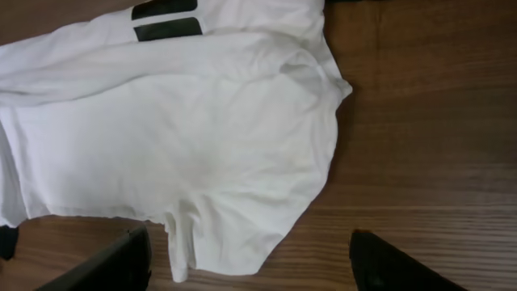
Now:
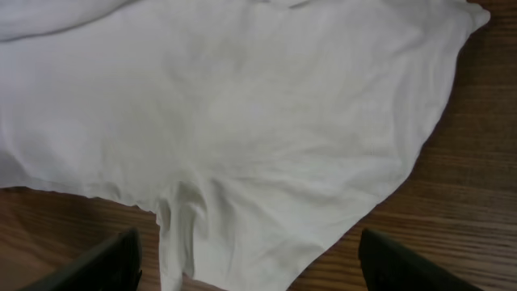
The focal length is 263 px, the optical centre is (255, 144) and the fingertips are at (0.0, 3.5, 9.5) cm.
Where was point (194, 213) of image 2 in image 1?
[192, 220]
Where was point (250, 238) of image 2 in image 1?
[233, 234]
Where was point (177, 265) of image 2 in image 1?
[183, 259]
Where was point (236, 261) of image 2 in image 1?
[225, 251]
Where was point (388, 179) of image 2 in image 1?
[314, 185]
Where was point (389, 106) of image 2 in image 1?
[308, 140]
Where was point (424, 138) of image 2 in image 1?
[329, 159]
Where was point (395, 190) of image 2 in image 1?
[320, 191]
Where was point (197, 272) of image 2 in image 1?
[198, 262]
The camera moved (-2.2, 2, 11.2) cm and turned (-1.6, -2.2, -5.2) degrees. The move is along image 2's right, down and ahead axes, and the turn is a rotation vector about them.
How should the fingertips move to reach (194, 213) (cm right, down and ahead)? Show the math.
Same point in image 1: (192, 220)
Lens distortion: small
Without the rotation = (192, 220) rotated by (1.6, 2.2, 5.2) degrees = (197, 206)
Disparity in y = 206 - 213 = -7 px, too small to triangulate
Estimated depth ~ 26.1 cm
Right of the camera = (x - centre x) * depth / focal length = (194 - 255) * 26.1 / 263 = -6.1 cm
Down from the camera = (y - centre y) * depth / focal length = (213 - 144) * 26.1 / 263 = 6.8 cm
Offset = (right, down, depth) - fingertips = (-6.1, 6.8, 26.1) - (0.0, 3.5, 9.5) = (-6.1, 3.3, 16.6) cm
Between the fingers? no
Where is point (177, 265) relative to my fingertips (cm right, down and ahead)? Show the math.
Same point in image 1: (183, 259)
Lens distortion: small
Without the rotation = (183, 259) rotated by (1.6, 2.2, 5.2) degrees = (185, 243)
Disparity in y = 243 - 265 = -22 px
Pixels from centre = 243 - 144 = 99 px
Depth = (focal length * move down - pixels from centre * move ahead) / disparity = (263 * 2 - 99 * 11.2) / (-22) = (526 - 1108.8) / (-22) = -582.8 / (-22) = 26.5 cm
Right of the camera ~ -8.0 cm
Down from the camera ~ 12.3 cm
Offset = (right, down, depth) - fingertips = (-8.0, 12.3, 26.5) - (0.0, 3.5, 9.5) = (-8.0, 8.8, 17.0) cm
Between the fingers? no
